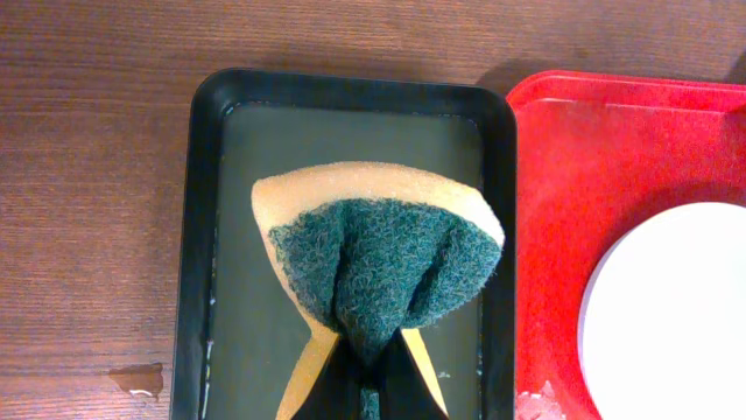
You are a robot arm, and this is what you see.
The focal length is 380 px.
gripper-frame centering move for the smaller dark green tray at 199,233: 10.1 centimeters left, then 3.7 centimeters down
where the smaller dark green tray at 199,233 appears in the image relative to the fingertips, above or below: above
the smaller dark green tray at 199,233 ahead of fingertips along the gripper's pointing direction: 12.0 centimeters
